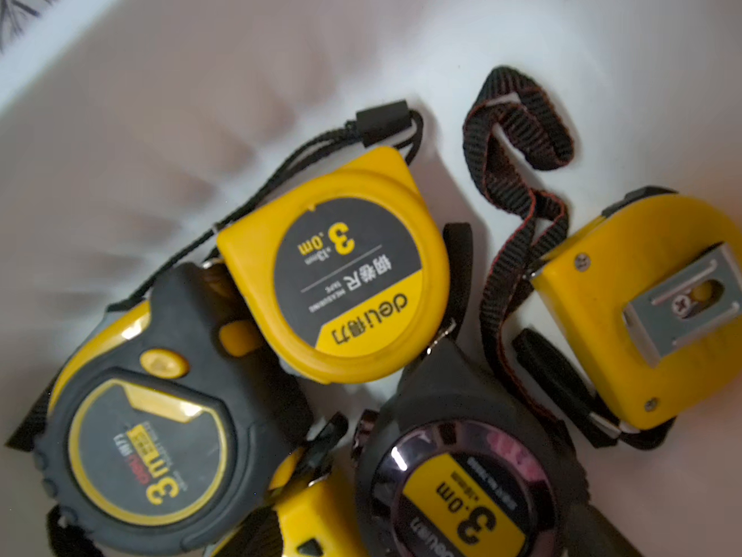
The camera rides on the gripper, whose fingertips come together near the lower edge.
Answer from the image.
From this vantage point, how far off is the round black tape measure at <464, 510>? 103 mm.
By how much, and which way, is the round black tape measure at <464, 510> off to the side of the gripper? Right by 10 mm.
